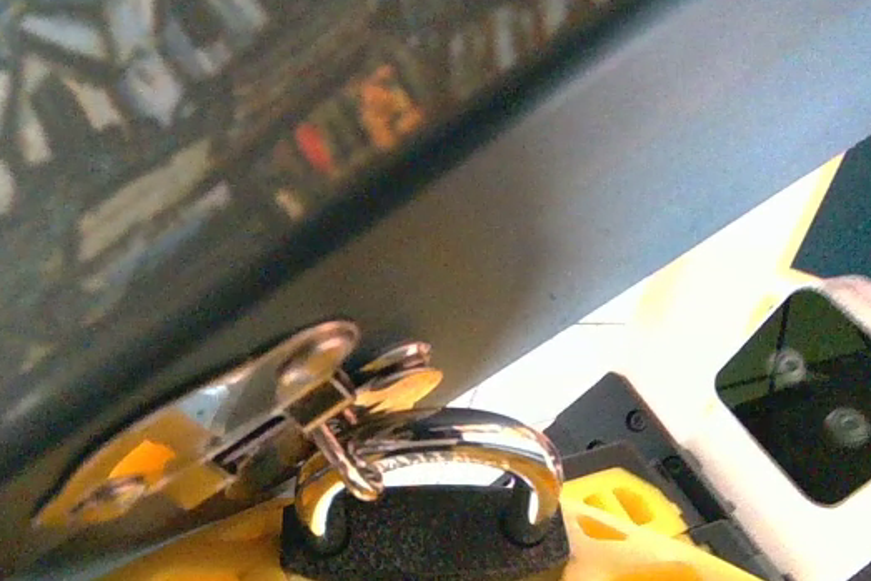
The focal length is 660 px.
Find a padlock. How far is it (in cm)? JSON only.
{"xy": [423, 573], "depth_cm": 6.8}
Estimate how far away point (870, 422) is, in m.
0.147
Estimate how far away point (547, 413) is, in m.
0.616
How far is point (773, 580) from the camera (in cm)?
15.7
